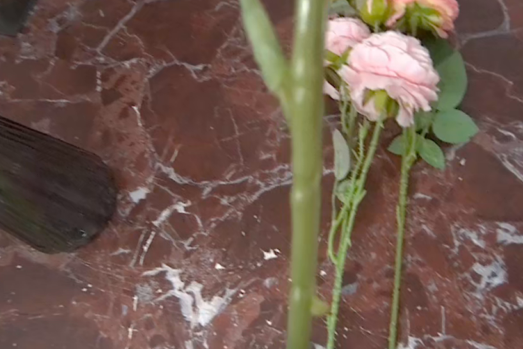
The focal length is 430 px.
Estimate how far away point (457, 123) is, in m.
0.40
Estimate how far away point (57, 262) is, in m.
0.45
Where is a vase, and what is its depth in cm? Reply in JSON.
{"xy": [31, 182], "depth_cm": 36.3}
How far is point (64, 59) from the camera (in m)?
0.56
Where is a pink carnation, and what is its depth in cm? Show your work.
Pixel: (389, 63)
Opposite edges: (370, 36), (412, 121)
Apparent size = √((412 − 370)² + (121 − 36)²) = 95 px
Actual size ≈ 7.4 cm
Distance from the camera = focal length × actual size / apparent size = 430 × 7.4 / 95 = 33.5 cm
